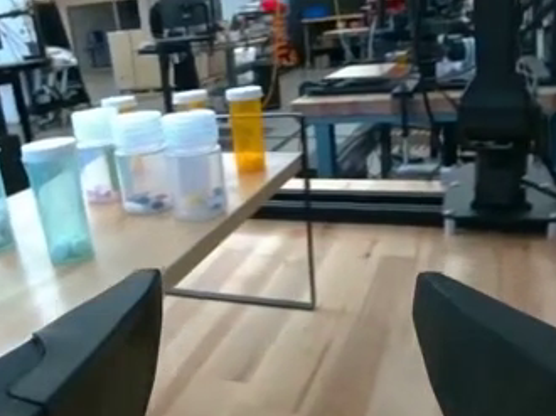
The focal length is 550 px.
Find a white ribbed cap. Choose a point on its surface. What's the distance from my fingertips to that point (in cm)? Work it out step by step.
Where the fingertips would meet: at (300, 298), depth: about 11.0 cm
White ribbed cap: at (135, 125), depth: about 33.7 cm
Ahead = object depth - fingertip depth = 33.7 - 11.0 = 22.7 cm
Right of the fingertips: about -8.0 cm
Down from the fingertips: about -6.7 cm
Total distance = sqrt(ahead^2 + right^2 + down^2) = sqrt(22.7^2 + (-8.0)^2 + (-6.7)^2) = 25.0 cm
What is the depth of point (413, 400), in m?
0.370
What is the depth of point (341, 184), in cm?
82.2
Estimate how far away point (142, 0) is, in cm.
454.2
